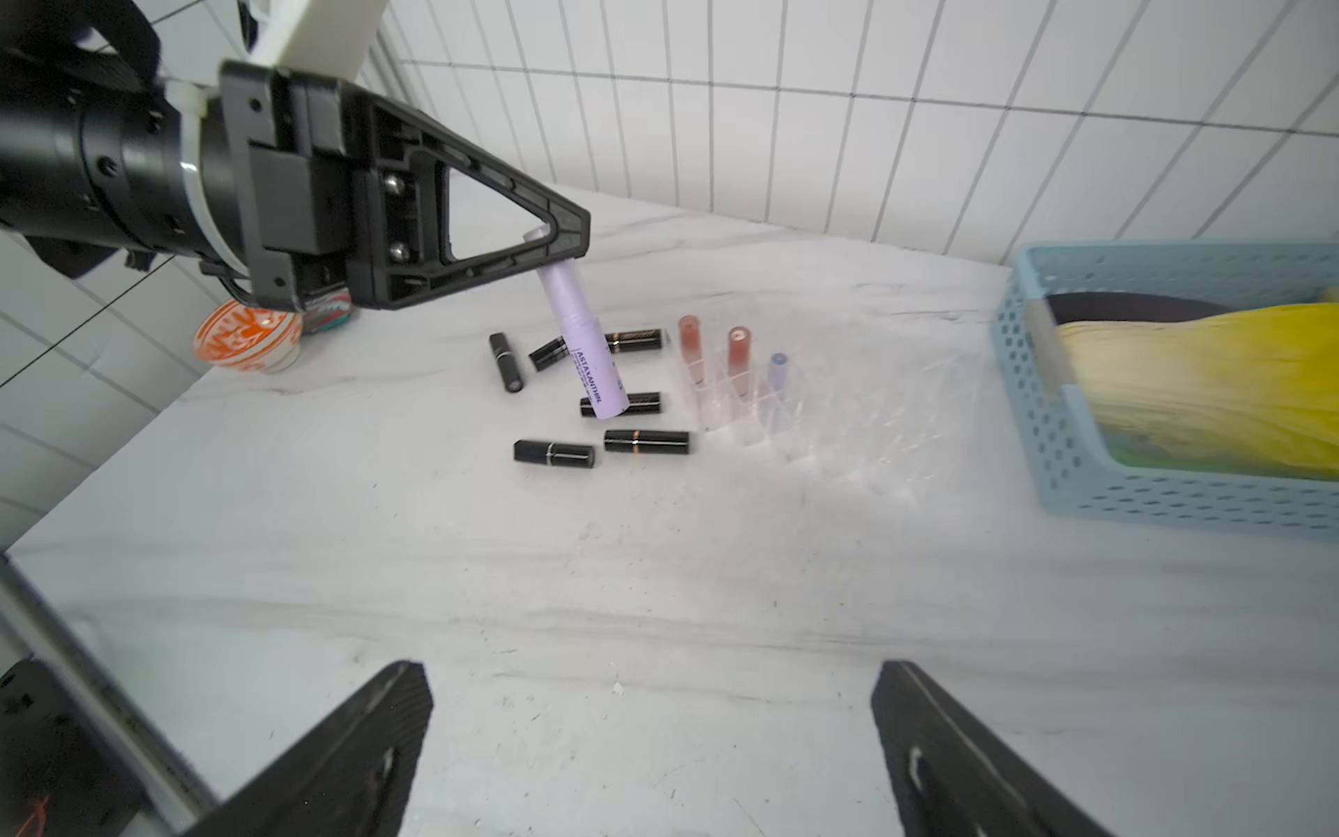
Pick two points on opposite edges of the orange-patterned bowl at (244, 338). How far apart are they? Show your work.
Physical size ≈ 11.5 cm
Edges: (199, 328), (299, 348)
Apparent size = √((299 - 199)² + (348 - 328)²) = 102 px
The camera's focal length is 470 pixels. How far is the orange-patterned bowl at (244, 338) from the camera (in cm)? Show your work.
Distance from the camera = focal length × physical size / apparent size = 470 × 11.5 / 102 = 53.0 cm
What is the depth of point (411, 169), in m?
0.18
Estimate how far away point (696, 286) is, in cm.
56.0
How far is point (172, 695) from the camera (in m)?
0.38
